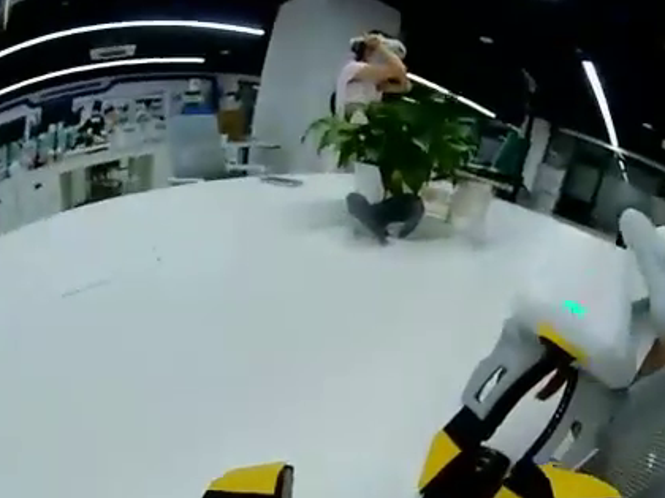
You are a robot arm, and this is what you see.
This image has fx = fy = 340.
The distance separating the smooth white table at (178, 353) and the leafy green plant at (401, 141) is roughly 57 centimeters.
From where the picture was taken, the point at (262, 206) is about 82 centimeters away.
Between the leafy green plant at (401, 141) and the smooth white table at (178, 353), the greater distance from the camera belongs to the leafy green plant.
